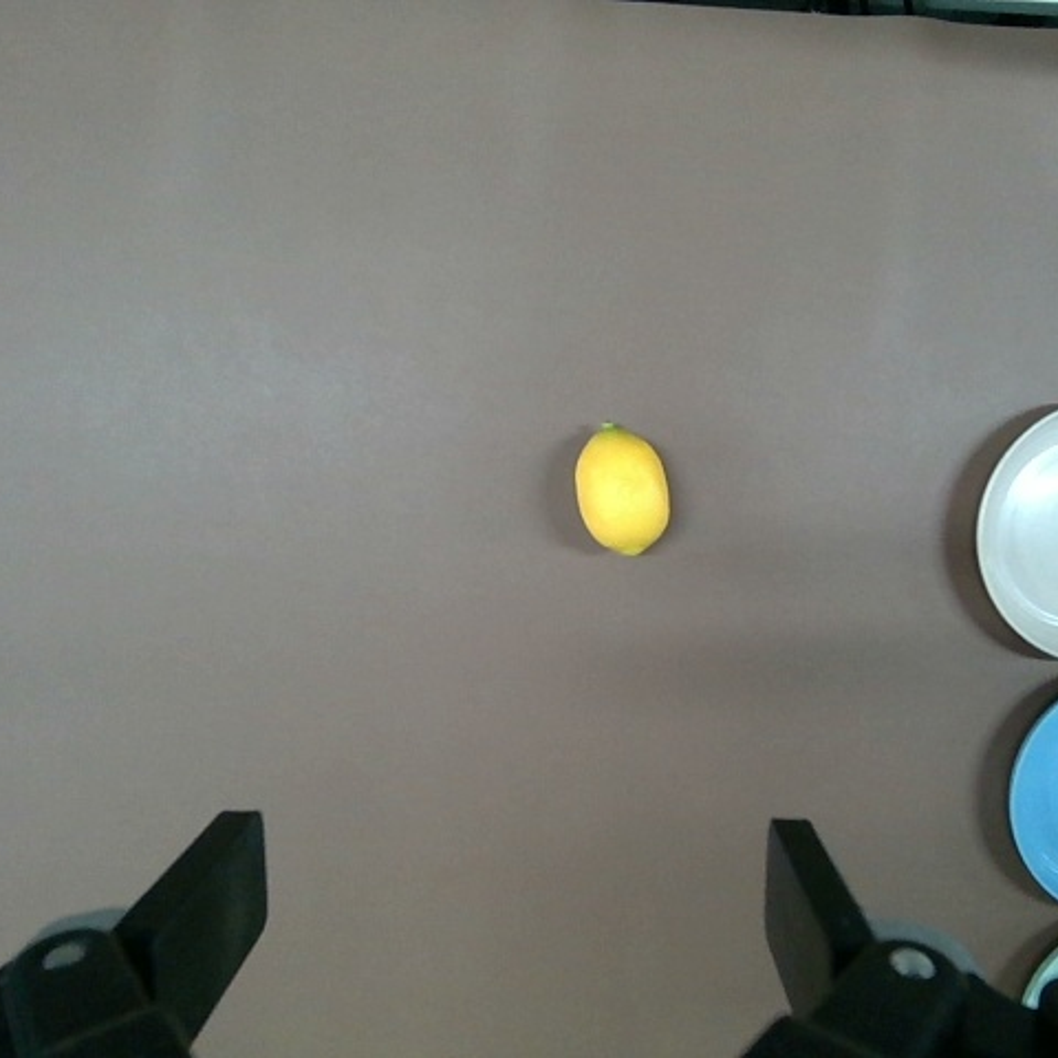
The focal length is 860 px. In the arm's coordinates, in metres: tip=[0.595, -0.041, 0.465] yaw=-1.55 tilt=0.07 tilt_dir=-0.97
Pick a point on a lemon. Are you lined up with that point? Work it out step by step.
Lemon: pixel (620, 479)
Where the gripper would land: (521, 592)
Offset right in the image ~ 0.068 m
Offset up in the image ~ 0.082 m
Image right, in the arm's axes = (cos(yaw), sin(yaw)) = (cos(-1.55), sin(-1.55)) = (0.021, -1.000)
Image up, in the arm's axes = (-sin(yaw), cos(yaw)) = (1.000, 0.021)
Move = offset right * image right + offset up * image up = 0.068 * (0.021, -1.000) + 0.082 * (1.000, 0.021) = (0.083, -0.066) m
Goal = tip + move = (0.595, -0.041) + (0.083, -0.066) = (0.678, -0.107) m
Distance to move = sqrt(0.083**2 + (-0.066)**2) = 0.106 m
Lined up (within 0.02 m)? 0.106 >= 0.02, so no
